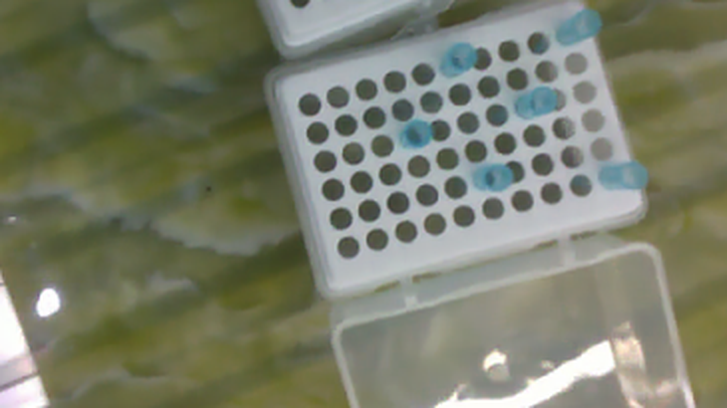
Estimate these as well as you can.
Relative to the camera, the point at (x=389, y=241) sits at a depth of 34 centimeters.
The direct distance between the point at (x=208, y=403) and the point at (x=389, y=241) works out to 11 centimeters.
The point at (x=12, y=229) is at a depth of 37 centimeters.
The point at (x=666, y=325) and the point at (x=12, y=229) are 28 centimeters apart.
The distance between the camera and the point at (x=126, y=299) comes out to 38 centimeters.
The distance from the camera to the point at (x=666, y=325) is 41 centimeters.
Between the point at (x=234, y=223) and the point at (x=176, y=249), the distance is 3 centimeters.
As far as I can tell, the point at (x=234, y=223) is 38 centimeters from the camera.
